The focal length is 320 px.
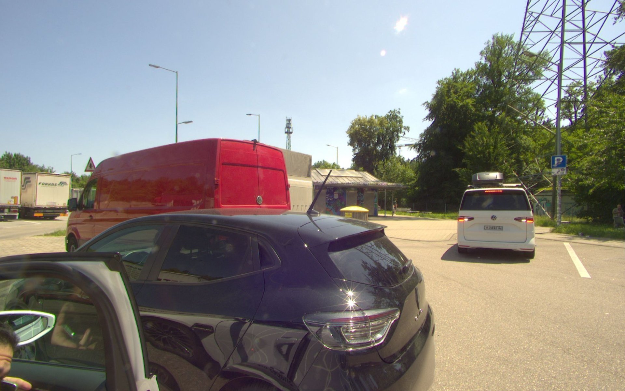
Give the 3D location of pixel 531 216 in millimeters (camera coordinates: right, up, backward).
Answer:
(5518, -363, -8059)

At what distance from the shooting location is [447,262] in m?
8.08

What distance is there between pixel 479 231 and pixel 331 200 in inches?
830

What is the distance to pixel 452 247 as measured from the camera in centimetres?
1088

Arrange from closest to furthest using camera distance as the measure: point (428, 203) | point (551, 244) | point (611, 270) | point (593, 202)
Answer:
point (611, 270) → point (551, 244) → point (593, 202) → point (428, 203)

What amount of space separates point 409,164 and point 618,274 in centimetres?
5147

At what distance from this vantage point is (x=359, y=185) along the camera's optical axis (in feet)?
92.3

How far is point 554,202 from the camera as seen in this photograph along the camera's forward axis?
1205 inches

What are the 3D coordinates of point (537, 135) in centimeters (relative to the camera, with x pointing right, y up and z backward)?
(3734, 1054, -5309)

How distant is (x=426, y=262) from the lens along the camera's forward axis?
27.0ft

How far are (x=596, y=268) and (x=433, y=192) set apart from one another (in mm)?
47961

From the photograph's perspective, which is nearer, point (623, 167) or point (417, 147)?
point (623, 167)

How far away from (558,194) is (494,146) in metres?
10.3

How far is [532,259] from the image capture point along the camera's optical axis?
8440 millimetres

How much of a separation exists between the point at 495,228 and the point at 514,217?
1.72 feet

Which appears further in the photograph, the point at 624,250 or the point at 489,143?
the point at 489,143

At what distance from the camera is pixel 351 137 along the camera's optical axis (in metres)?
64.2

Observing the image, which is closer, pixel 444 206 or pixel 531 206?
pixel 531 206

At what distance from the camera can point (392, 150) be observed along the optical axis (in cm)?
6364

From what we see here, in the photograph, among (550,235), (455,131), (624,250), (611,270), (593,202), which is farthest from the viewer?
(455,131)

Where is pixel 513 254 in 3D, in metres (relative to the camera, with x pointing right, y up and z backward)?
(5.83, -1.50, -9.30)

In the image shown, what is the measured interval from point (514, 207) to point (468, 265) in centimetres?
203

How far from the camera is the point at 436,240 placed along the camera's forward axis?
42.9 ft
